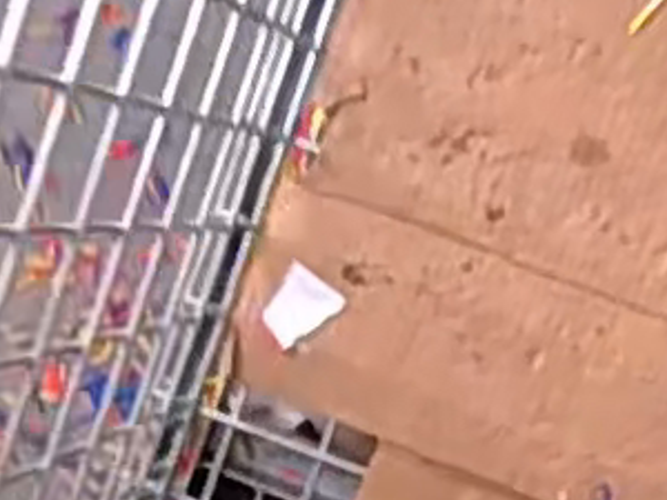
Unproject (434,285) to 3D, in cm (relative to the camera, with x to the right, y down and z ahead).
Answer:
(5.2, 1.8, 74.6)

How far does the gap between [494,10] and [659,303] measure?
0.172 m

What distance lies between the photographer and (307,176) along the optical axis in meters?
0.759

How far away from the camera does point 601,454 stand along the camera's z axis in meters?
0.735

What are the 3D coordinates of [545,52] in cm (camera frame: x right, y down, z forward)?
(10.8, -10.1, 73.9)

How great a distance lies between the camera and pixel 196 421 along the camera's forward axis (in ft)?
2.583

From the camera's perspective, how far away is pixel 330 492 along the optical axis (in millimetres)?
773

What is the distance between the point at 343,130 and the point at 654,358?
0.198m

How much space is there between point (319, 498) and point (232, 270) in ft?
0.420

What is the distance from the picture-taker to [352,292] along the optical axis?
0.756m

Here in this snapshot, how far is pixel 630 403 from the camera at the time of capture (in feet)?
2.403

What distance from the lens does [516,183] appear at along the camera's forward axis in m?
0.739

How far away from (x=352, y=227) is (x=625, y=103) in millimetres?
153

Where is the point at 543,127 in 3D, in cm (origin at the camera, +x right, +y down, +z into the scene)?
(10.7, -6.2, 73.8)

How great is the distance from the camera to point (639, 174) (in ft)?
2.385

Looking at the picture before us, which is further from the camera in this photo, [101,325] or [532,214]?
[101,325]

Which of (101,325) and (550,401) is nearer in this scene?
(550,401)

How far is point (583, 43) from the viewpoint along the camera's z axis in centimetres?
73.5

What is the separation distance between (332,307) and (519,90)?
14.7 cm

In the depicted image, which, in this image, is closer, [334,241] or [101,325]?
[334,241]

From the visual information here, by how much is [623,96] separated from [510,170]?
0.224 ft
